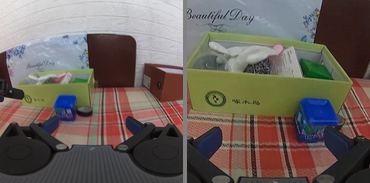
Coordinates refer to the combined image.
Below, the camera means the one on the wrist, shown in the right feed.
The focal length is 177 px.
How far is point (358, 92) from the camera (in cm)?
42.8
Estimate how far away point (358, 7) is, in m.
0.394
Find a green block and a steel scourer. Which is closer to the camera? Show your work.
Green block: pixel (316, 68), depth ≈ 35.8 cm
Steel scourer: pixel (259, 67), depth ≈ 29.5 cm
Compare the depths: 29.5 < 35.8
Closer: steel scourer
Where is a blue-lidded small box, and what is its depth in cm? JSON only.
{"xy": [314, 119], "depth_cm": 25.1}
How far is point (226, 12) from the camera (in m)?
0.360
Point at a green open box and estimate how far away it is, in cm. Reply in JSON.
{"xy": [268, 95], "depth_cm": 28.4}
